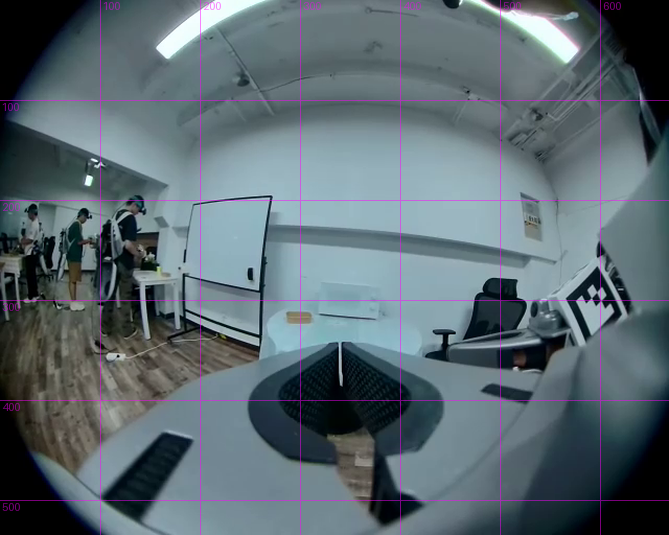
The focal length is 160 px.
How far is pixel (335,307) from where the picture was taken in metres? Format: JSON {"estimate_m": 1.13}
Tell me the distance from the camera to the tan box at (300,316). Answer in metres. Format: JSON {"estimate_m": 0.98}
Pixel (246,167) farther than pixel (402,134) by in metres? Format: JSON {"estimate_m": 0.27}
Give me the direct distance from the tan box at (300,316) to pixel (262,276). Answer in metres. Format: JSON {"estimate_m": 0.61}
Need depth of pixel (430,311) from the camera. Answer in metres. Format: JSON {"estimate_m": 1.38}
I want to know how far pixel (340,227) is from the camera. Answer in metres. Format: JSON {"estimate_m": 1.38}
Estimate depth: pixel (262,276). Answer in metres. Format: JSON {"estimate_m": 1.35}
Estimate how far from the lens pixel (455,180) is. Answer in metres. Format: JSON {"estimate_m": 1.22}
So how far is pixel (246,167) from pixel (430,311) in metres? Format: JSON {"estimate_m": 2.59}
